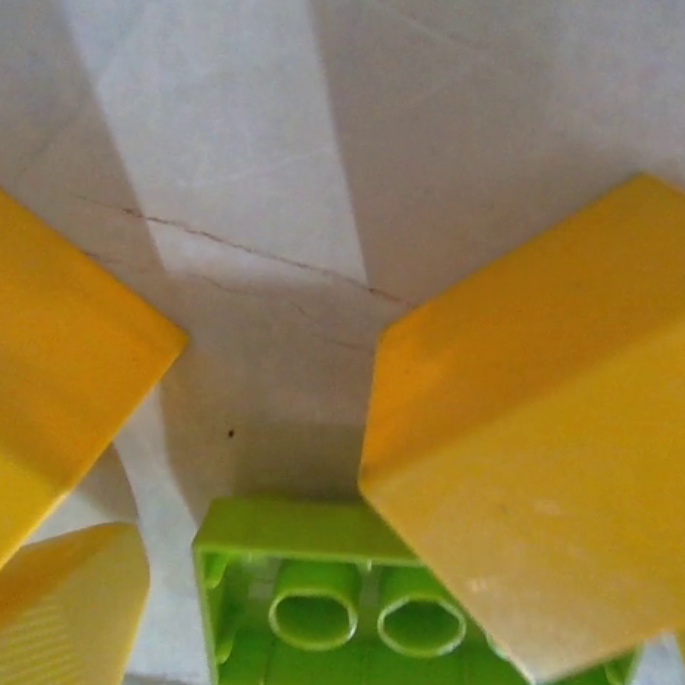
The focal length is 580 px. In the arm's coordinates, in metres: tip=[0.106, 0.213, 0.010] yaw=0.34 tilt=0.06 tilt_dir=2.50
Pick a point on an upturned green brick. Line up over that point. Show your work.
Upturned green brick: pixel (346, 604)
Where the gripper would land: (400, 551)
Gap right in the picture ≈ -0.008 m
Gap up in the picture ≈ 0.001 m
Picture right, in the arm's axes = (cos(yaw), sin(yaw)) = (cos(0.34), sin(0.34)) = (0.943, 0.333)
Picture up, in the arm's axes = (-sin(yaw), cos(yaw)) = (-0.333, 0.943)
Move = gap right × picture right + gap up × picture up = -0.008 × (0.943, 0.333) + 0.001 × (-0.333, 0.943) = (-0.008, -0.002) m
Target = tip + move = (0.106, 0.213) + (-0.008, -0.002) = (0.098, 0.211) m
Distance to move = √((-0.008)² + (-0.002)²) = 0.008 m
Lined up to begin with (within 0.02 m)? 0.008 < 0.02, so yes
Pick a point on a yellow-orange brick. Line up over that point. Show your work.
Yellow-orange brick: pixel (605, 419)
Where the gripper would land: (400, 551)
Gap right in the picture ≈ 0.018 m
Gap up in the picture ≈ 0.045 m
Picture right, in the arm's axes = (cos(yaw), sin(yaw)) = (cos(0.34), sin(0.34)) = (0.943, 0.333)
Picture up, in the arm's axes = (-sin(yaw), cos(yaw)) = (-0.333, 0.943)
Move = gap right × picture right + gap up × picture up = 0.018 × (0.943, 0.333) + 0.045 × (-0.333, 0.943) = (0.002, 0.048) m
Target = tip + move = (0.106, 0.213) + (0.002, 0.048) = (0.108, 0.261) m
Distance to move = √(0.002² + 0.048²) = 0.048 m
Lined up to begin with (within 0.02 m)? 0.048 ≥ 0.02, so no
